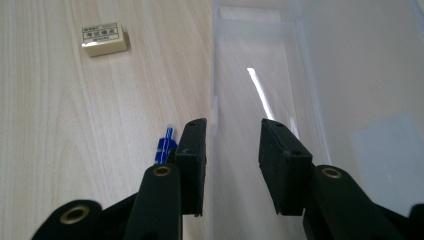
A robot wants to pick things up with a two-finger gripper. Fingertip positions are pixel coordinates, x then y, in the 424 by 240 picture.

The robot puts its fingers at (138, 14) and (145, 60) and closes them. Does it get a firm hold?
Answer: No

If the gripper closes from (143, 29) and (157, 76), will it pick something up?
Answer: No

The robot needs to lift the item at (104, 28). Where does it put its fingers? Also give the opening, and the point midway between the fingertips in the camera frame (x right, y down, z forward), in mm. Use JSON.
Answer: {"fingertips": [[100, 18], [117, 69]], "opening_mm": 59, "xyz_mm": [-87, -66, 183]}

